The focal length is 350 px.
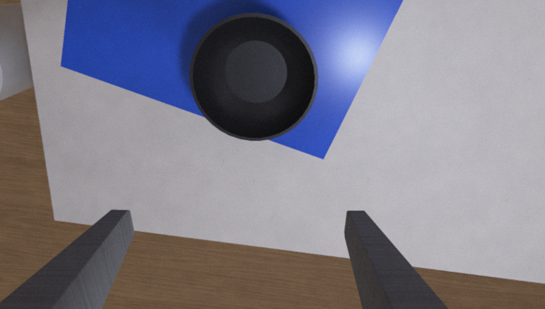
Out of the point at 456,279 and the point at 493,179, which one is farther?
the point at 456,279

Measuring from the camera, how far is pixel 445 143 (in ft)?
1.210

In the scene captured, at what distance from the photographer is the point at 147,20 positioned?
1.049 ft

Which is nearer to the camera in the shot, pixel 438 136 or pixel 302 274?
pixel 438 136

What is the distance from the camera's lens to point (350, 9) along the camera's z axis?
0.313 meters

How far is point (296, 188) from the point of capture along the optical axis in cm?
39.6

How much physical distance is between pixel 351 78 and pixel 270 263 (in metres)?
1.067

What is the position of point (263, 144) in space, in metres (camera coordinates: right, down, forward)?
(-0.009, -0.011, 0.373)

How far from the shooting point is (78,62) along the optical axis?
338mm

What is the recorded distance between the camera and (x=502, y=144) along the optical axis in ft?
1.208

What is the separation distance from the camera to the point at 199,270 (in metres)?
1.313

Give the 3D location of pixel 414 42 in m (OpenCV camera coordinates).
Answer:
(0.132, -0.103, 0.325)

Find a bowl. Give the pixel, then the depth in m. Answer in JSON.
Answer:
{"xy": [253, 76], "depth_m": 0.337}

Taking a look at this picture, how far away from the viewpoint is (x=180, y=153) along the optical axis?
0.379 meters

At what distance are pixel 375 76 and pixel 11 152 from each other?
120.3 cm

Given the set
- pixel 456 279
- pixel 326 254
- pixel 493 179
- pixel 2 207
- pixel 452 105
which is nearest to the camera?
pixel 452 105

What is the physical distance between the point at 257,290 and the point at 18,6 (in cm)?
120.6

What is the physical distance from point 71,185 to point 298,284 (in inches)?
42.99
